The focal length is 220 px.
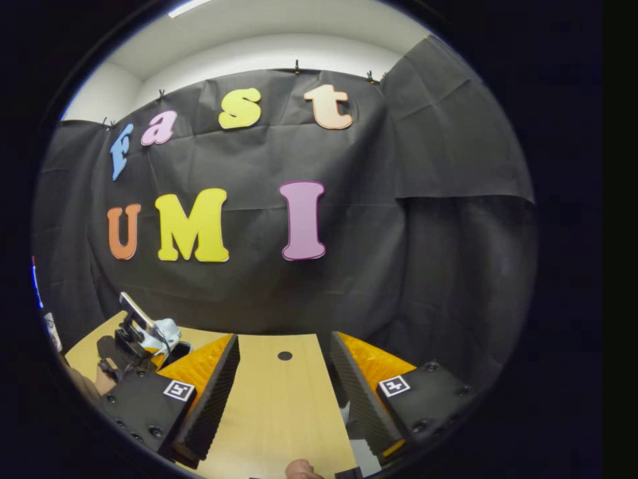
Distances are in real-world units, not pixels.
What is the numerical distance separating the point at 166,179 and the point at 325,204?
705mm

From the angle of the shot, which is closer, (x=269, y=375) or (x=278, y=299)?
(x=269, y=375)

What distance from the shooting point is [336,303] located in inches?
32.40

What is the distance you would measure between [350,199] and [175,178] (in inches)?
29.52

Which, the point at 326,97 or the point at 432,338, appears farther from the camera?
the point at 326,97

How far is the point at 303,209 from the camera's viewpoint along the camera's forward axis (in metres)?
0.771

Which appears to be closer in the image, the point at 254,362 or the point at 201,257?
the point at 254,362

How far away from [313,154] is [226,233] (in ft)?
1.629

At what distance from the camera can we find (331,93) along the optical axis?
0.810m

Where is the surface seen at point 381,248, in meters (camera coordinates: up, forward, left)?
(-0.041, 0.854, -0.265)

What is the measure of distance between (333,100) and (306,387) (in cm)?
131.5

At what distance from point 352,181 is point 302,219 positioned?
278mm

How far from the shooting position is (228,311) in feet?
2.469

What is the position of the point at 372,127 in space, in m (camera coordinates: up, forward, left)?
(0.588, 0.832, -0.273)

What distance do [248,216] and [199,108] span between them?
2.244 ft

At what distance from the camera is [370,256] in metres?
0.848

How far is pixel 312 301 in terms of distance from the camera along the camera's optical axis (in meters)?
0.806

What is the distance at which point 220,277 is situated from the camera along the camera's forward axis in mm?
737

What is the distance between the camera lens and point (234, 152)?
74.4 cm

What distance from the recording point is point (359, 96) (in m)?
0.839

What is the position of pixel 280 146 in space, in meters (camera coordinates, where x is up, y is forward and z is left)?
(0.434, 0.775, 0.146)
